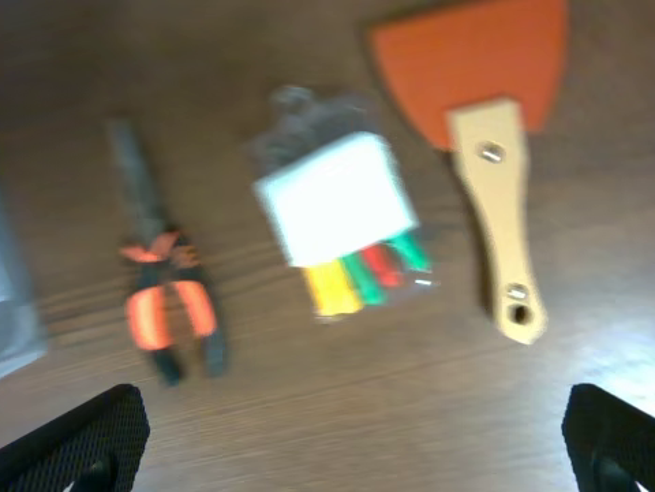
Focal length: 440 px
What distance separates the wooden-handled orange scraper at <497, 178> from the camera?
228 mm, roughly.
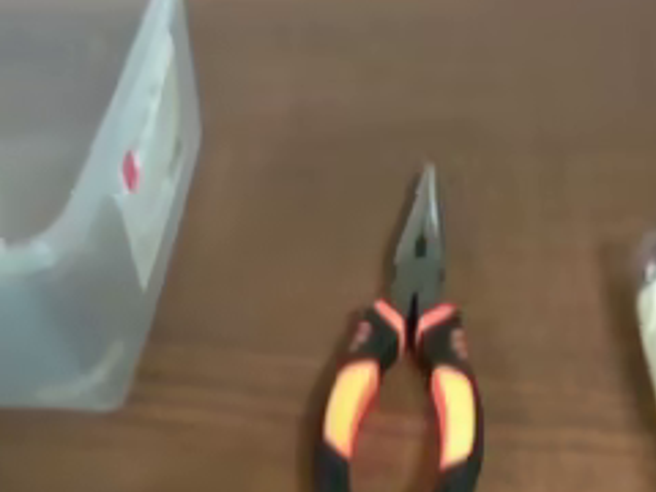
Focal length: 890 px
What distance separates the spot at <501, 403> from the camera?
314 mm, roughly.
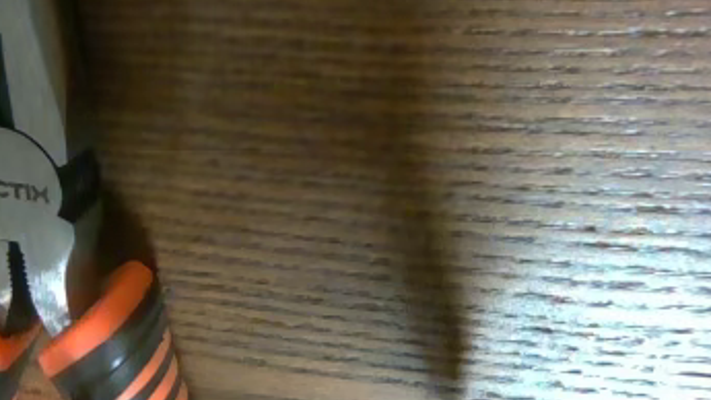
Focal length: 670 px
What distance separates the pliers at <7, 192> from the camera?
84 mm, roughly.
